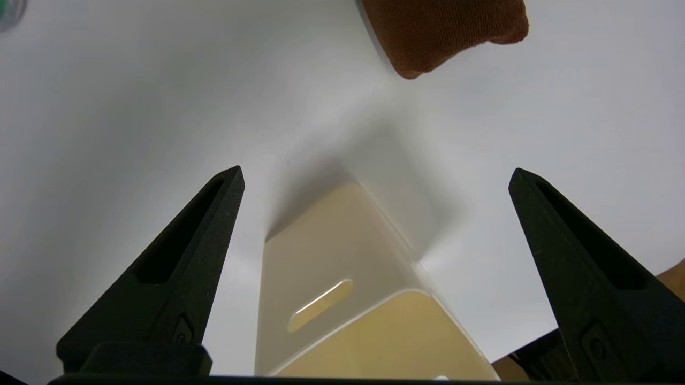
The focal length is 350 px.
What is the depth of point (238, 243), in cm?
26.5
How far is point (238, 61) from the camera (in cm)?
21.1
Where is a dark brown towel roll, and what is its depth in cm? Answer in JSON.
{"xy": [426, 30], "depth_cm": 18.0}
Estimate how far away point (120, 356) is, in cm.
5.6
